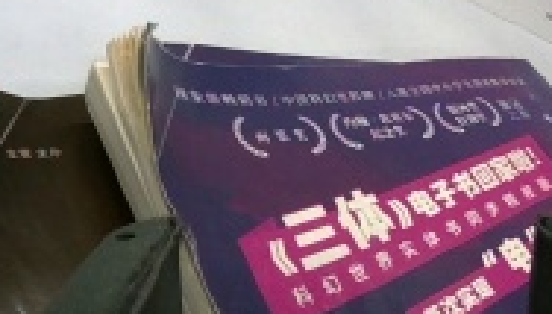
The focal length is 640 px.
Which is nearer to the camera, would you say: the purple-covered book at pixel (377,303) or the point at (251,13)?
purple-covered book at pixel (377,303)
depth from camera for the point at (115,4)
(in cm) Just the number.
22.7
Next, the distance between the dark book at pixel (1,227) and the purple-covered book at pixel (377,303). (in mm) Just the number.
88
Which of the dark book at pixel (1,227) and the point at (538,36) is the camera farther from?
point at (538,36)
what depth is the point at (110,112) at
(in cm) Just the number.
15.8
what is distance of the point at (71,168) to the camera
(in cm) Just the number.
16.6
